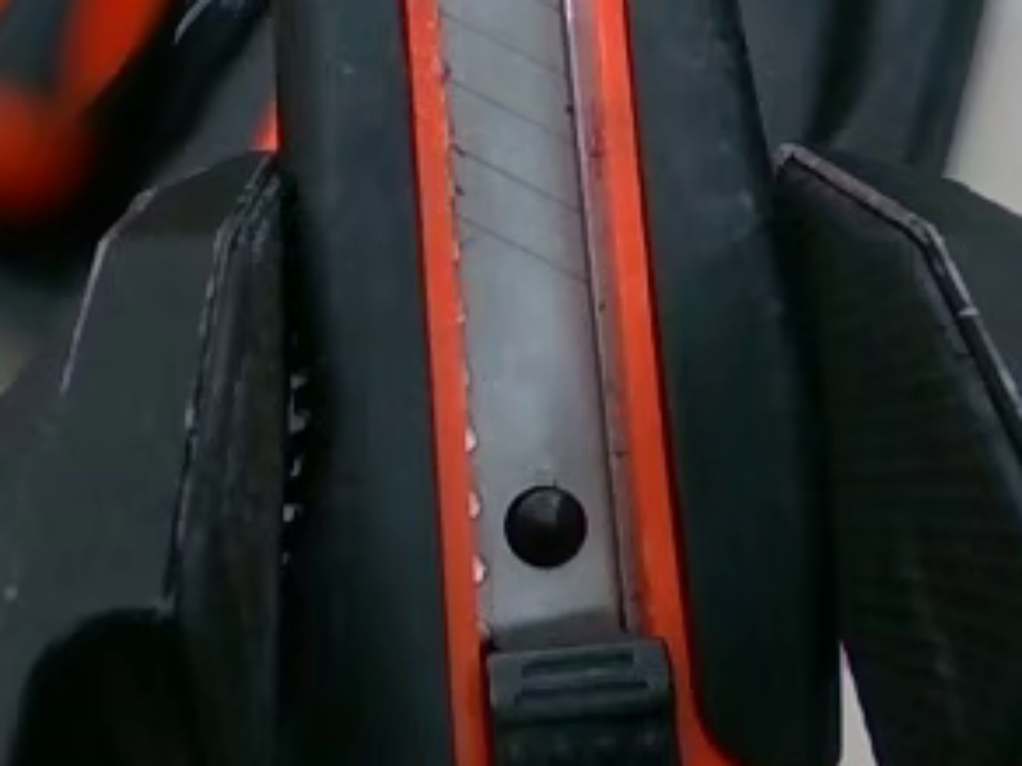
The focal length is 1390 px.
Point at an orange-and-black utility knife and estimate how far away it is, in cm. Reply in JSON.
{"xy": [554, 736], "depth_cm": 7.4}
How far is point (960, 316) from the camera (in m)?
0.066
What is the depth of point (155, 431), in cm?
6.1
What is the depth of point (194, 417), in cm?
6.2
